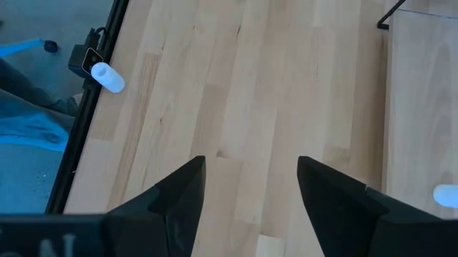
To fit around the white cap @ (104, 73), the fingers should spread 0.03 meters.
